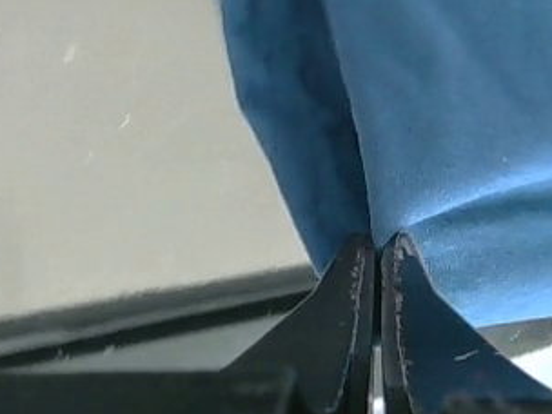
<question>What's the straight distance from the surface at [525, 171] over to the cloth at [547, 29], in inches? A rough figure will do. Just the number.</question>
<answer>2</answer>
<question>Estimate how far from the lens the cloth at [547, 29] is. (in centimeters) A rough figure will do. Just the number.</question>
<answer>20</answer>
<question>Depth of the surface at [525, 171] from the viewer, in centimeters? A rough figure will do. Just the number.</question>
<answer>17</answer>
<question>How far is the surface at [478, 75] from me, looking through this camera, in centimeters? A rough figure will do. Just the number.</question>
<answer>18</answer>
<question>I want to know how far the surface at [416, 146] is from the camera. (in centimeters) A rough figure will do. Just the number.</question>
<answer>16</answer>
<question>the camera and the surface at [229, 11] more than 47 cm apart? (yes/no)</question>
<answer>No.</answer>
